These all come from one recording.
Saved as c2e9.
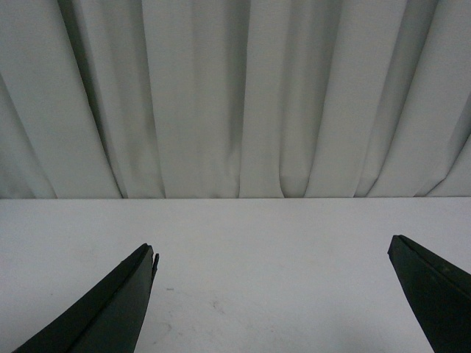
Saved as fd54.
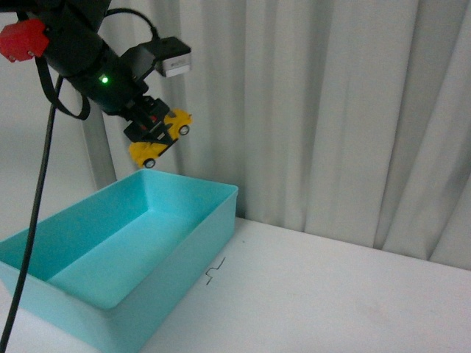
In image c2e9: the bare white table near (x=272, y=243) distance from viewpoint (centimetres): 46.9
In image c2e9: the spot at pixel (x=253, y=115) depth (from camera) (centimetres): 44.9
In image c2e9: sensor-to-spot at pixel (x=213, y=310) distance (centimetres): 36.7
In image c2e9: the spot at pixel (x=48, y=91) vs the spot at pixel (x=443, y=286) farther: spot at pixel (x=48, y=91)
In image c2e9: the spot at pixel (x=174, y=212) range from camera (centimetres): 54.1
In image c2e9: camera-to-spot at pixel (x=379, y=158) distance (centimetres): 51.3
